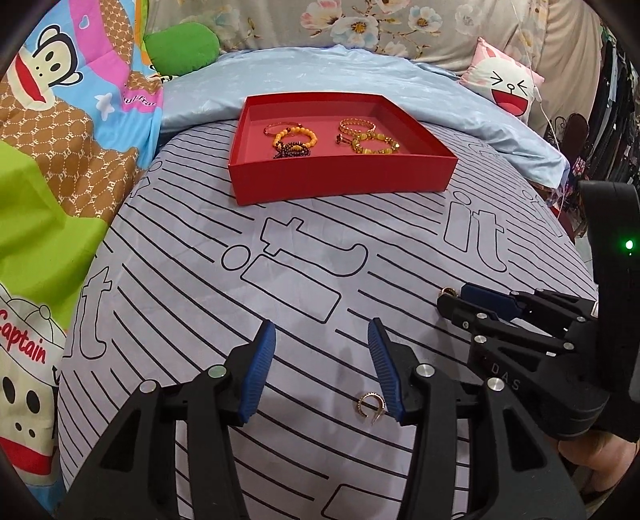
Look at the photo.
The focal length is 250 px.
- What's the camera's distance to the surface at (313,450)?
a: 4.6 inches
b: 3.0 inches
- a
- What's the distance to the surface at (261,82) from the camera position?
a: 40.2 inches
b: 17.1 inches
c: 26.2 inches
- b
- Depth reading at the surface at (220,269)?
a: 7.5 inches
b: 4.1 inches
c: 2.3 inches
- a
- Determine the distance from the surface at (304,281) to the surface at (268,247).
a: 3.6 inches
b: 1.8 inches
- b
